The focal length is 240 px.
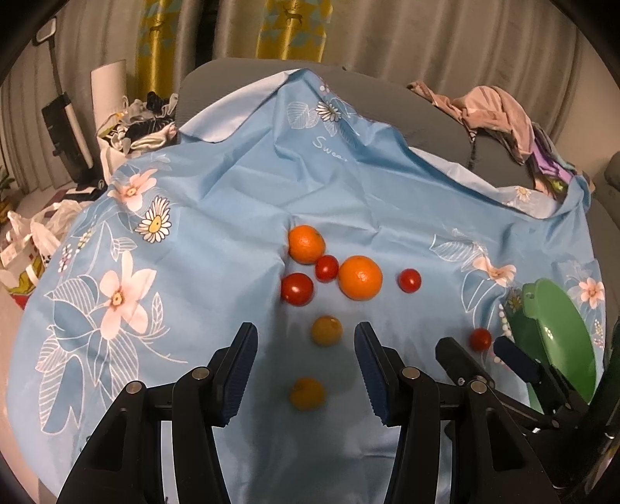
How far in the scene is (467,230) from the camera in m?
0.369

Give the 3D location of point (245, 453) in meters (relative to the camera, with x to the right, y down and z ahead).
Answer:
(-0.045, 0.133, 0.128)

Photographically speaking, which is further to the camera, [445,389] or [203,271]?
[203,271]

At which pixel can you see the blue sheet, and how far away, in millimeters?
(217, 240), 231 millimeters

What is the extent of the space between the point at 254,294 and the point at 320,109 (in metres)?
0.423

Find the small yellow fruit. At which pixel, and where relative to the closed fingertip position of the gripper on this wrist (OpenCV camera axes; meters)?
(327, 330), offset (0.015, 0.018, 0.063)

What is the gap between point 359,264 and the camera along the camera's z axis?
0.224 metres

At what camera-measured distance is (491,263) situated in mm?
318

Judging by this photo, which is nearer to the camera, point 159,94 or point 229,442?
point 229,442

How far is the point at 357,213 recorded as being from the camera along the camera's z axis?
0.290 meters

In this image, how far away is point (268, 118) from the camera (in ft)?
1.378

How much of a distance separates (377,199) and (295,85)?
304 mm

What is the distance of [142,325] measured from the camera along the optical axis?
17.4 centimetres

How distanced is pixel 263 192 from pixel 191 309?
199 mm

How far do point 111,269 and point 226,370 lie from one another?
22.0 cm

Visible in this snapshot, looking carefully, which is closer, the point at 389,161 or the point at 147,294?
the point at 147,294

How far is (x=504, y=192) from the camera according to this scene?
1.422ft

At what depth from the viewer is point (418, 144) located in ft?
1.503

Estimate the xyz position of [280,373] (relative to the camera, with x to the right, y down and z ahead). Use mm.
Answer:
(-23, 87, 178)
